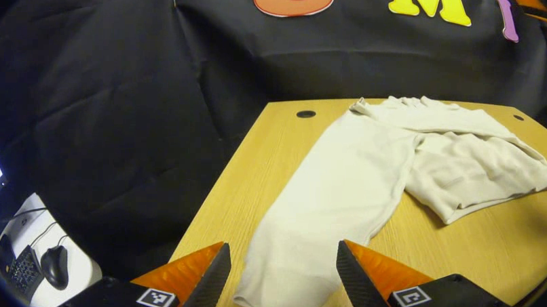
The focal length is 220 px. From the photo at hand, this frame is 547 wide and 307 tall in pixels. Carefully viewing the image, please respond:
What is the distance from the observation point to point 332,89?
67.7 centimetres

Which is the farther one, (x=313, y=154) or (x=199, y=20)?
(x=199, y=20)

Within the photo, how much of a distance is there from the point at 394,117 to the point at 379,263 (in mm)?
438

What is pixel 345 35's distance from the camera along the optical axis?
0.56 m

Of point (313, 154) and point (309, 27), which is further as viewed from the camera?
point (309, 27)

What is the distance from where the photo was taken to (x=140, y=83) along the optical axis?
0.53 metres

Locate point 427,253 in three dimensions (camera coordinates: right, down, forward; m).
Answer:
(0.165, 0.123, 0.167)

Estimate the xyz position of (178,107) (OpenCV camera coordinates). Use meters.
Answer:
(-0.314, -0.172, 0.651)

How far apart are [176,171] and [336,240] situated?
2.053ft

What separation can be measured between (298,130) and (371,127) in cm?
15.9

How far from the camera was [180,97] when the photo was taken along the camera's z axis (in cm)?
65.0

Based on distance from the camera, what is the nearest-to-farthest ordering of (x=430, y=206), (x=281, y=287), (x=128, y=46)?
1. (x=281, y=287)
2. (x=430, y=206)
3. (x=128, y=46)

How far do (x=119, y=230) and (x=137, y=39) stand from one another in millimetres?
677

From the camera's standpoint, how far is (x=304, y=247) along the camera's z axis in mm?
205

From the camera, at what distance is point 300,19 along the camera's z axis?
56.6 centimetres

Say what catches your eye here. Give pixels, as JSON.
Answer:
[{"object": "tabletop", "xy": [505, 248]}]

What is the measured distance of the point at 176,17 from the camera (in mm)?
554

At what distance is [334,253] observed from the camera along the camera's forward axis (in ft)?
0.63
